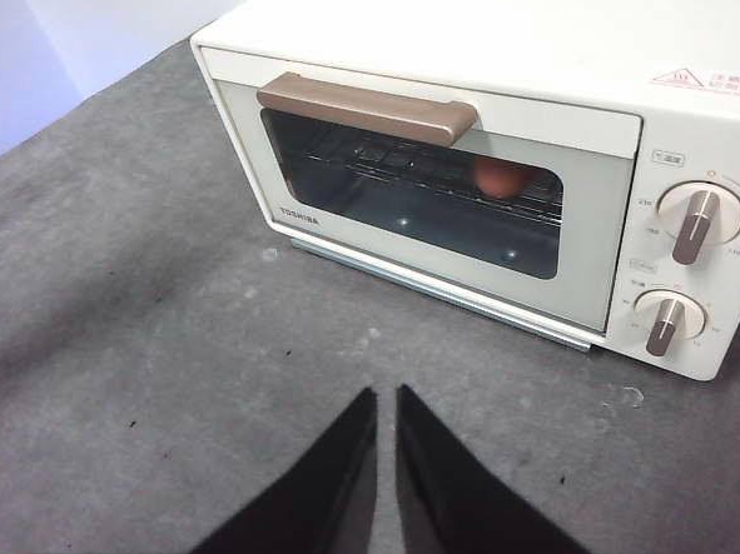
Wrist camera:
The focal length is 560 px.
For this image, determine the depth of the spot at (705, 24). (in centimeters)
27.7cm
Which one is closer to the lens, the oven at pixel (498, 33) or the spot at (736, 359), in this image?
the oven at pixel (498, 33)
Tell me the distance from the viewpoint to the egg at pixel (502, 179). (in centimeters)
33.2cm
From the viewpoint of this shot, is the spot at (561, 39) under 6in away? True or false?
false
